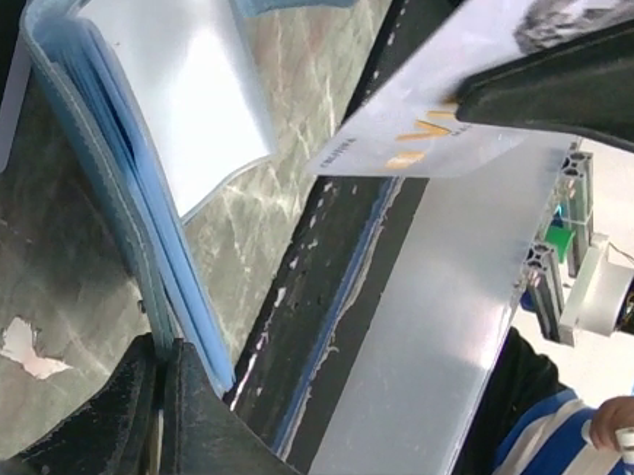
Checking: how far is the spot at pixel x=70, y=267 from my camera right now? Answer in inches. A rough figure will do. 8 in
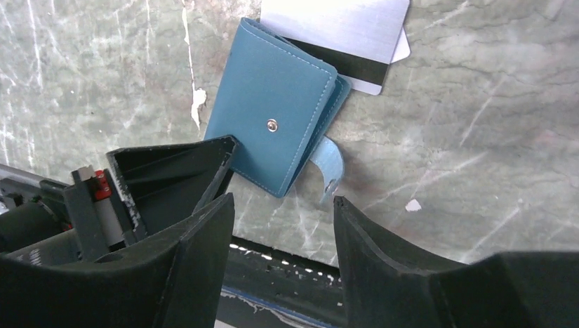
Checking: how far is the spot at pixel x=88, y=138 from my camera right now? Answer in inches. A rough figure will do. 12 in
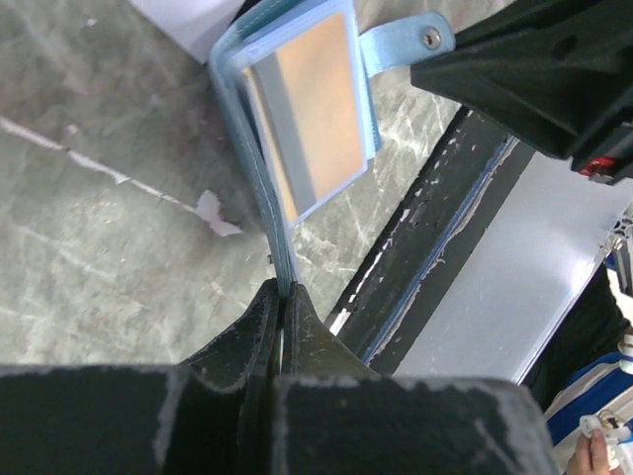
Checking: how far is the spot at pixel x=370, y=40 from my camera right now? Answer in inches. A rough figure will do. 8 in
